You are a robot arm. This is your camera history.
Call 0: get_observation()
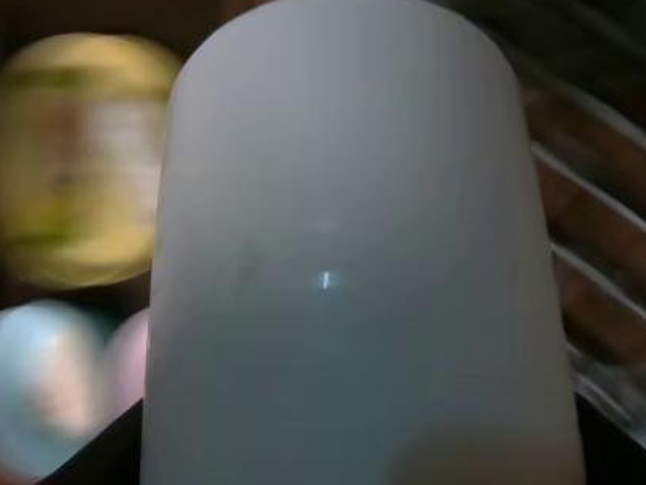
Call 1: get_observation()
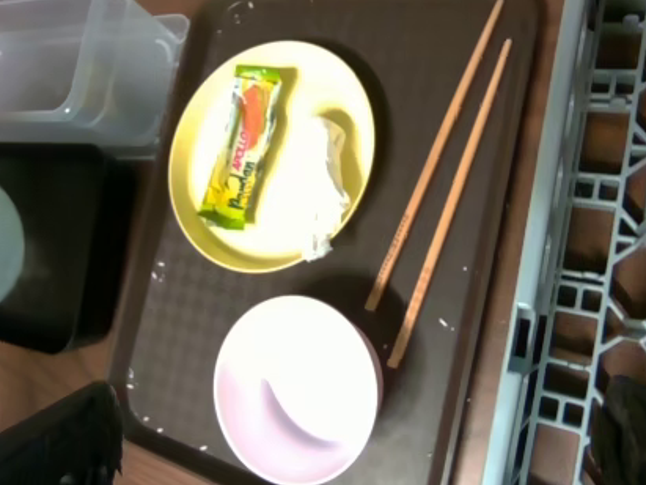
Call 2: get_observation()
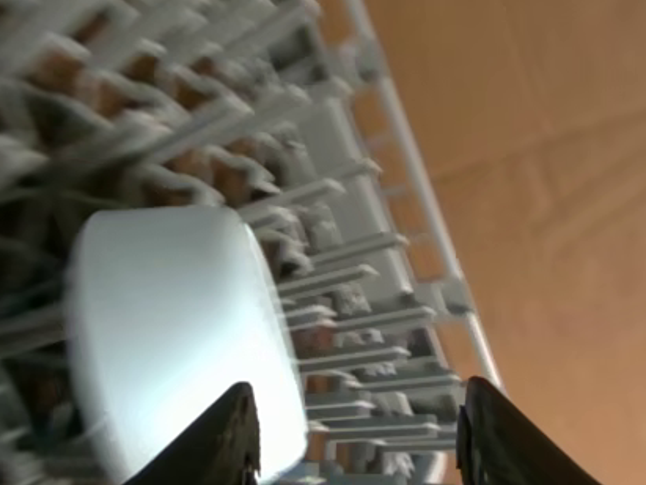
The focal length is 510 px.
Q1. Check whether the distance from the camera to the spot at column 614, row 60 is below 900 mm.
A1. Yes

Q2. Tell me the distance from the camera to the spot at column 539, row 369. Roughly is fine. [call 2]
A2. I'd estimate 537 mm.

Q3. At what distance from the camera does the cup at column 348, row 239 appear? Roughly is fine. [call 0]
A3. Maybe 63 mm.

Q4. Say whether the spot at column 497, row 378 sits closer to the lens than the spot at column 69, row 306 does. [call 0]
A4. Yes

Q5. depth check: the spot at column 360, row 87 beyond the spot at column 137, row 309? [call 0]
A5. No

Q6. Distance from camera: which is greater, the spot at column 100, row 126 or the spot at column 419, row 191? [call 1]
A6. The more distant is the spot at column 100, row 126.

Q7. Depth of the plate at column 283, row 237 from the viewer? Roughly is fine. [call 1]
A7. 400 mm or so.

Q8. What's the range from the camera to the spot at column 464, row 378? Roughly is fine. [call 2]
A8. The spot at column 464, row 378 sits about 420 mm away.

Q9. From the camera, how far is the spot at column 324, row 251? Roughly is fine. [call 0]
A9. Estimated at 63 mm.

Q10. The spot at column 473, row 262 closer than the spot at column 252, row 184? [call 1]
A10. Yes

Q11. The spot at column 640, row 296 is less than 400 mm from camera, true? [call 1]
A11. Yes

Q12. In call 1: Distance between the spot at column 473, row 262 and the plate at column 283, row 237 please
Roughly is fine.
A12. My estimate is 147 mm.

